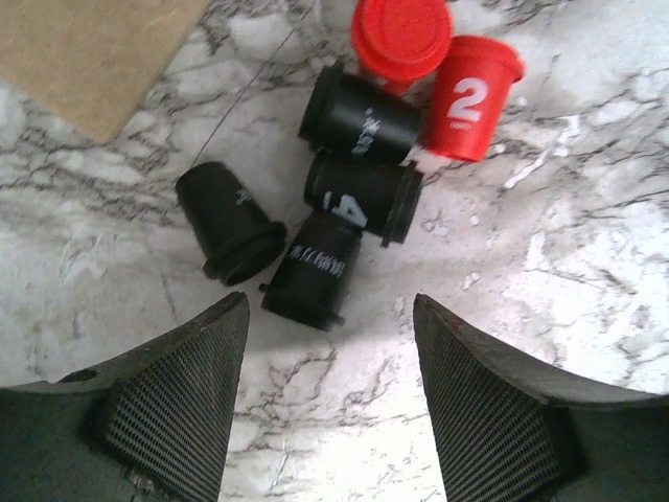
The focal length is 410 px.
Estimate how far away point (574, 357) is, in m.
0.184
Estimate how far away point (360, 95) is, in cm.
15.2
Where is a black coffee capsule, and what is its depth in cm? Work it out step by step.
Pixel: (240, 241)
Opposite edges: (178, 181), (263, 268)
Apparent size = √((263 - 178)² + (268 - 181)²) = 122 px
True size ≈ 4.7 cm
Depth = focal length · true size / apparent size = 410 · 4.7 / 122 = 15.8 cm
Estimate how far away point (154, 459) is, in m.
0.075
